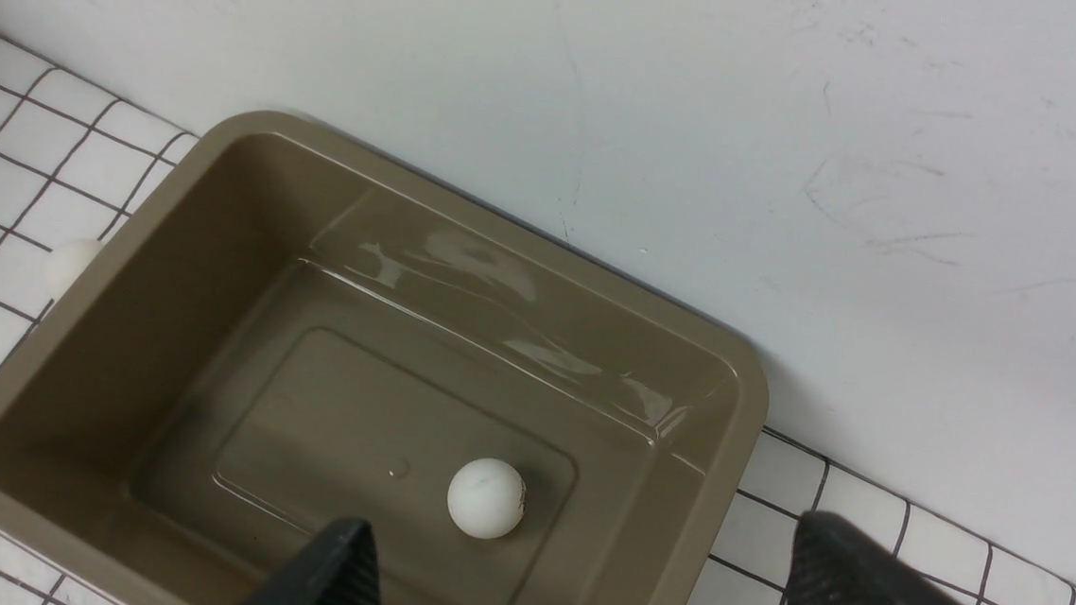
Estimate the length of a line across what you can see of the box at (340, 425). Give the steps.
Physical size ≈ 30.6 cm
Edges: (68, 292), (689, 596)
Apparent size = √((689 − 68)² + (596 − 292)²) = 691 px
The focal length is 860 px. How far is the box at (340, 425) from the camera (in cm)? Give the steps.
Distance = focal length × physical size / apparent size = 860 × 30.6 / 691 = 38.1 cm
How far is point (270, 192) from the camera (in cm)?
45.7
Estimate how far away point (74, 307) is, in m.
0.38
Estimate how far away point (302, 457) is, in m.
0.46
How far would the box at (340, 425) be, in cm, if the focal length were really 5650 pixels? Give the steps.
Distance = focal length × physical size / apparent size = 5650 × 30.6 / 691 = 250.2 cm
